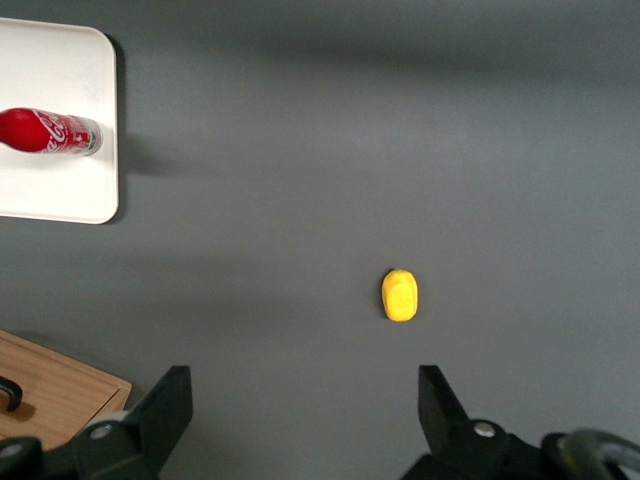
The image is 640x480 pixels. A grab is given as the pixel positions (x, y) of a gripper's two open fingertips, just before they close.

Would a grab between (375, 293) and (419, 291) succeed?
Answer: Yes

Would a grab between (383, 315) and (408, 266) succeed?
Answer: Yes

